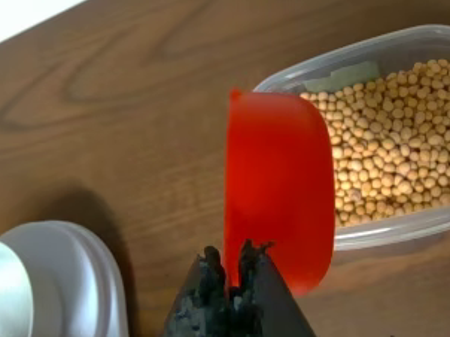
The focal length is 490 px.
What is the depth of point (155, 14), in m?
0.484
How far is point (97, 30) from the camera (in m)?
0.509
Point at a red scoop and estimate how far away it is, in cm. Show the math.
Pixel: (277, 137)
Edges: (227, 191), (333, 195)
Apparent size = sqrt((333 - 227)^2 + (195 - 191)^2) = 106 px
Physical size ≈ 2.5 cm
Depth = focal length * physical size / apparent size = 490 * 2.5 / 106 = 11.6 cm
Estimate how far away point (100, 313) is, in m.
0.354
